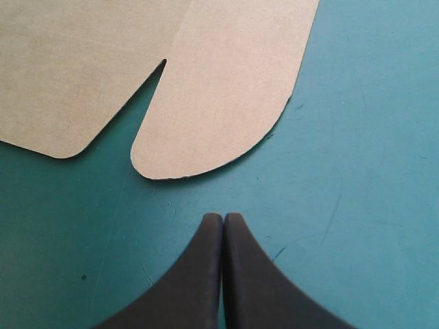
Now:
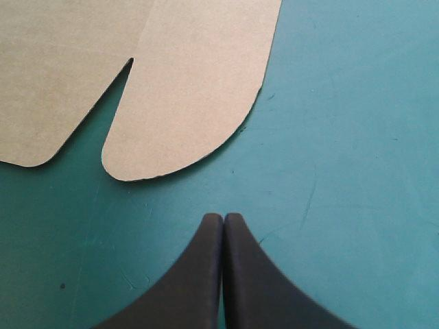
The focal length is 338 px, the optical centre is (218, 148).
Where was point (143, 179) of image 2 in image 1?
[170, 178]
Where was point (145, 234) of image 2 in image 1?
[168, 233]
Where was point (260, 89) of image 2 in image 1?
[289, 98]
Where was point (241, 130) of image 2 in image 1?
[268, 137]
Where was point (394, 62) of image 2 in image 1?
[426, 80]
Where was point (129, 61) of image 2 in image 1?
[162, 62]
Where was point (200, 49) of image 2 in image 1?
[232, 55]
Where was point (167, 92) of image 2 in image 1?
[197, 94]
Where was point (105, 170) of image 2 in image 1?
[134, 167]
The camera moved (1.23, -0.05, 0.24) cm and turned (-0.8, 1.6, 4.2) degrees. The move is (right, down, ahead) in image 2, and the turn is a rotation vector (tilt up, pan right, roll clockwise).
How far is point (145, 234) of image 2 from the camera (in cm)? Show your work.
Same point in image 1: (168, 233)
Lens distortion: small
Corrected for the turn = (168, 233) rotated by (0.8, -1.6, -4.2) degrees = (165, 232)
Shift in x = 165 - 145 = 20 px
Pixels from centre = 165 - 218 = -53 px
Depth = (focal length * move right - pixels from centre * move ahead) / shift = (338 * 1.23 - (-53) * 0.24) / 20 = (415.74 - (-12.72)) / 20 = 428.46 / 20 = 21.4 cm
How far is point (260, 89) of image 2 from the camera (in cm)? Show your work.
Same point in image 1: (289, 98)
Lens distortion: small
Corrected for the turn = (289, 98) rotated by (0.8, -1.6, -4.2) degrees = (275, 89)
Shift in x = 275 - 260 = 15 px
Pixels from centre = 275 - 218 = 57 px
Depth = (focal length * move right - pixels from centre * move ahead) / shift = (338 * 1.23 - 57 * 0.24) / 15 = (415.74 - 13.68) / 15 = 402.06 / 15 = 26.8 cm
